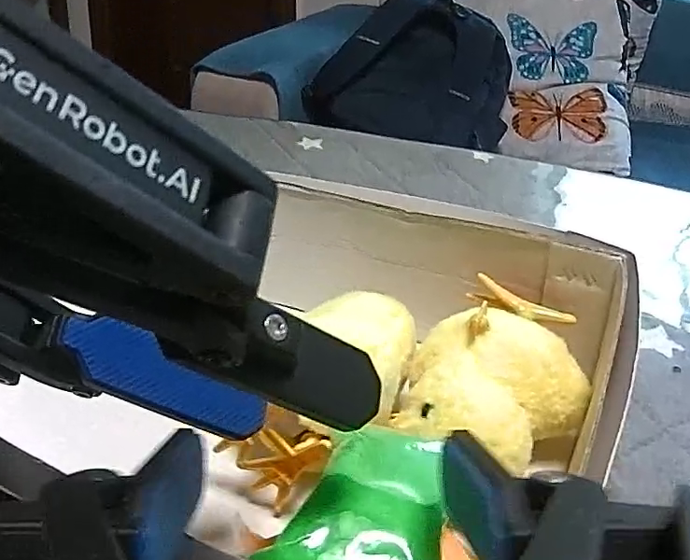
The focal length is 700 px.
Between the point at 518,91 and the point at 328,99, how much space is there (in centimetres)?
42.1

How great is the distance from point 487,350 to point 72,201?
179 mm

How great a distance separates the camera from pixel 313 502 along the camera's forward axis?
0.18m

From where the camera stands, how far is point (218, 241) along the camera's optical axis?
9.1 cm

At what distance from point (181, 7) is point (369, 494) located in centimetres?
252.8

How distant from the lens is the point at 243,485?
0.24 m

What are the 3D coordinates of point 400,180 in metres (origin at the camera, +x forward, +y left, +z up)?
(0.491, -0.039, 0.071)

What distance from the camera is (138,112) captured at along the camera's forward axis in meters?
0.08

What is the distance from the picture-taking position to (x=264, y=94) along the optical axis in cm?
127.6

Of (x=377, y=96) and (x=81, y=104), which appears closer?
(x=81, y=104)

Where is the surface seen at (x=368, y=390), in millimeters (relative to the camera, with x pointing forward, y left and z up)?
(150, -5, -24)

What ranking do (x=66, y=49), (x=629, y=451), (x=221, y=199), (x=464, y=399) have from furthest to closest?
(x=629, y=451) → (x=464, y=399) → (x=221, y=199) → (x=66, y=49)

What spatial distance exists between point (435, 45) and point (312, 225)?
44.37 inches

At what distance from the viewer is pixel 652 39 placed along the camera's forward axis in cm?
153.9

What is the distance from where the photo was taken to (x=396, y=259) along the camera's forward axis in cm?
30.6

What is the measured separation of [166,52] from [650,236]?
240.2cm

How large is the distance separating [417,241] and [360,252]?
0.03 m

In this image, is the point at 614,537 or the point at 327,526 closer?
the point at 614,537

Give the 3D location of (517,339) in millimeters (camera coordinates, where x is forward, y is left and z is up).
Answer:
(238, -60, -21)

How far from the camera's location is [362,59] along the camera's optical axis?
4.306 ft

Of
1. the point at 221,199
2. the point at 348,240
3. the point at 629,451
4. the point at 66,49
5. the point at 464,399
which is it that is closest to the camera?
the point at 66,49

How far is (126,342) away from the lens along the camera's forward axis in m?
0.16

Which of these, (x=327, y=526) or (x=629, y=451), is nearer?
(x=327, y=526)
